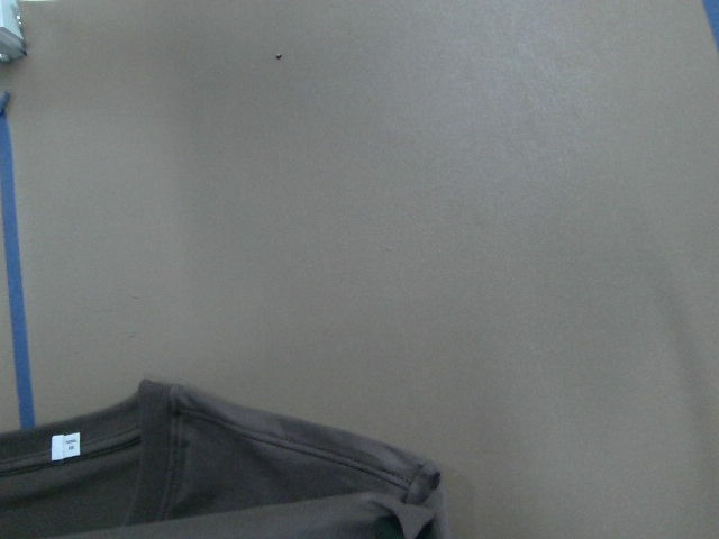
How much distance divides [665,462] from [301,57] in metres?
0.272

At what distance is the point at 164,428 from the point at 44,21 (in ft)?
0.872

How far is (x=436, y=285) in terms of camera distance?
0.260 m

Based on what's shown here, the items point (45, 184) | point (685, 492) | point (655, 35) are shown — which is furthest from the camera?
point (45, 184)

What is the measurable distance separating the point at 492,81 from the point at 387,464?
0.200 metres

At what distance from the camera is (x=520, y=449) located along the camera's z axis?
0.794 ft

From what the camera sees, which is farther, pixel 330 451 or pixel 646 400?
pixel 330 451

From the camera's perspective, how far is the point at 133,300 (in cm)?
29.4

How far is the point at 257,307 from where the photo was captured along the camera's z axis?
0.278m

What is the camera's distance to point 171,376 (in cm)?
28.2

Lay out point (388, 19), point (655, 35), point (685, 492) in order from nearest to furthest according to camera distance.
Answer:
point (685, 492), point (655, 35), point (388, 19)

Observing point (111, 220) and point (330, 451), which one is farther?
point (111, 220)

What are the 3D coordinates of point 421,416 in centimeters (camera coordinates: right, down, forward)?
(3.0, 7.2, 25.3)

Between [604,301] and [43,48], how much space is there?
1.181ft

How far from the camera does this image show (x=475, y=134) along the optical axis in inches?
10.47

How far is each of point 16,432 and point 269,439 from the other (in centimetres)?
15.4

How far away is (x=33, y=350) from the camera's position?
11.93 inches

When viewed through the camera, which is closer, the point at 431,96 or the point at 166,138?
the point at 431,96

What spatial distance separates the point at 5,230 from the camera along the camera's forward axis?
1.042ft

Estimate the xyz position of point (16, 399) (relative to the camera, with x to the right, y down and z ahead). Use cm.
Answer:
(-20.0, 7.6, 30.0)

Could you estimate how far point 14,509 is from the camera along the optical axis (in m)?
0.290

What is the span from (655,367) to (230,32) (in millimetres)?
286

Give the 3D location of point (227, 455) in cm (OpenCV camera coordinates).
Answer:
(-6.9, 9.7, 26.8)
